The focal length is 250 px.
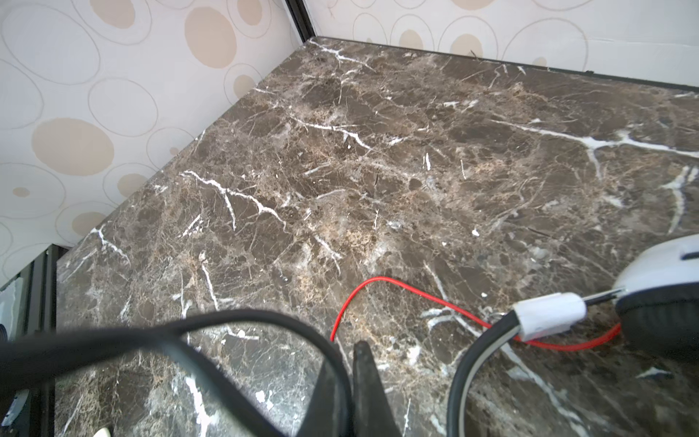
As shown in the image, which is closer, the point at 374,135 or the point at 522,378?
the point at 522,378

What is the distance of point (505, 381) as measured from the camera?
180 mm

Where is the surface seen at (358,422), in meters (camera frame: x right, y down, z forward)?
(0.002, 0.047, 0.060)

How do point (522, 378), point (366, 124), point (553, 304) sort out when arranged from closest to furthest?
point (553, 304), point (522, 378), point (366, 124)

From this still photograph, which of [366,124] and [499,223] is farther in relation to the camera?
[366,124]

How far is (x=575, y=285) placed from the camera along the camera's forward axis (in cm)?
19.6

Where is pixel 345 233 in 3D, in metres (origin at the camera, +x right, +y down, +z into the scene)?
(-0.004, 0.020, 0.290)

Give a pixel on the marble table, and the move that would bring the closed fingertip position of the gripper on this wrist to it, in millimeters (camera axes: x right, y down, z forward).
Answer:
(378, 151), offset (41, -133, 246)

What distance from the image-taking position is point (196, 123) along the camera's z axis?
0.59 m

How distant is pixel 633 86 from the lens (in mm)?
266

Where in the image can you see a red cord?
(397,283)

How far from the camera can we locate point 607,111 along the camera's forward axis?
0.854 ft

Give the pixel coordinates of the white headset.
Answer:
(662, 272)

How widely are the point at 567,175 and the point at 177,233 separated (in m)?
0.51

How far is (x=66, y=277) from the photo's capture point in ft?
1.42

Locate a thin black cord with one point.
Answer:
(226, 319)

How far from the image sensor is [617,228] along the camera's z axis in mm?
206

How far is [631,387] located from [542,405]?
0.06 metres

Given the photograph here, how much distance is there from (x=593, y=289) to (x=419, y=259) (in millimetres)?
132

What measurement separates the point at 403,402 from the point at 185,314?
272mm

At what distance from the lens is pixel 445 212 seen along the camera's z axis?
0.862 feet
